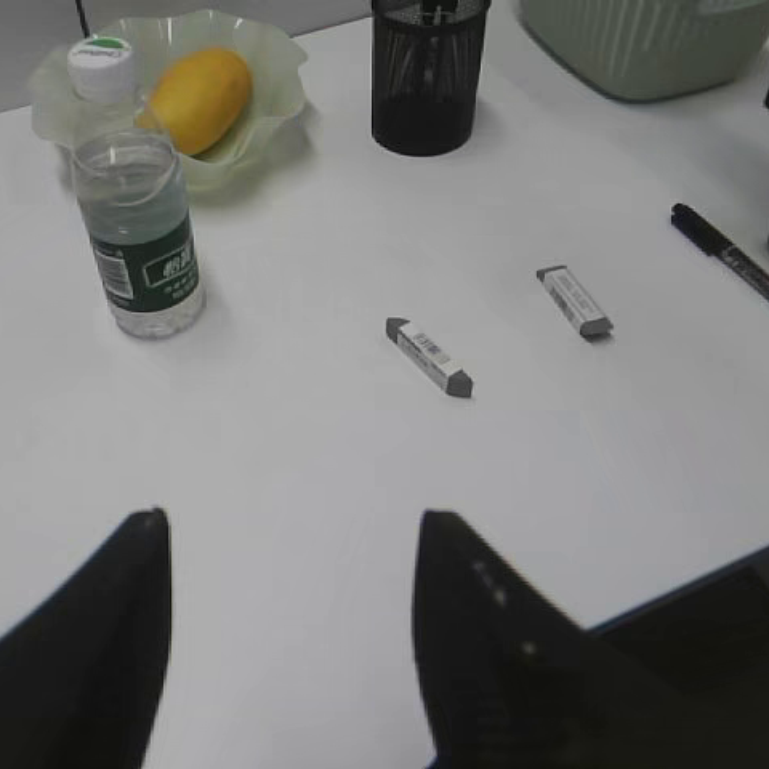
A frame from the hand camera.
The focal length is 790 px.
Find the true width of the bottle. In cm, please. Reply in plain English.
It measures about 5.7 cm.
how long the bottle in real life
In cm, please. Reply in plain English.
About 17.2 cm, I think.
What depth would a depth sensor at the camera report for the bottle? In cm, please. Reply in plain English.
About 40.7 cm.
